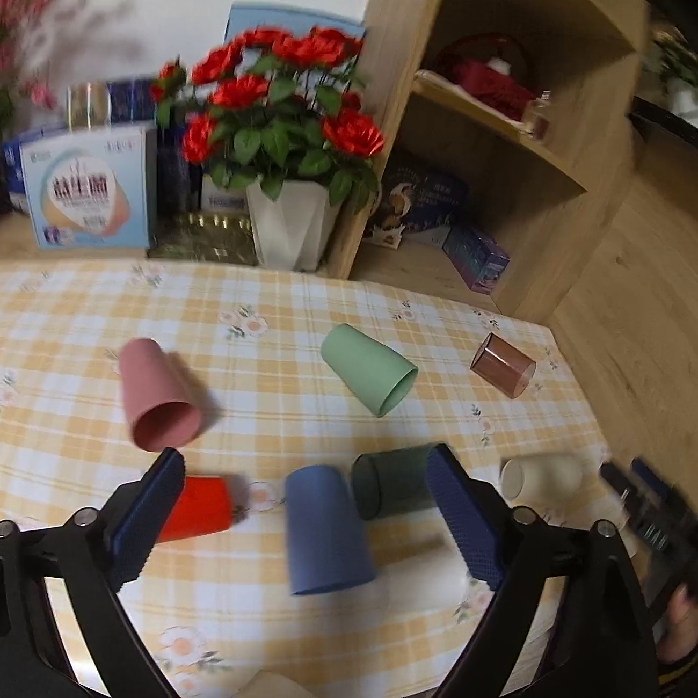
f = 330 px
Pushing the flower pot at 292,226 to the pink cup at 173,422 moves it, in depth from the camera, closer
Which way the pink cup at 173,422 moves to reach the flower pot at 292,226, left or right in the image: right.
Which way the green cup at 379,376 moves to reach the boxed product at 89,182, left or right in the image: left.
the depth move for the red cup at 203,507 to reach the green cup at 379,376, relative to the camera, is farther
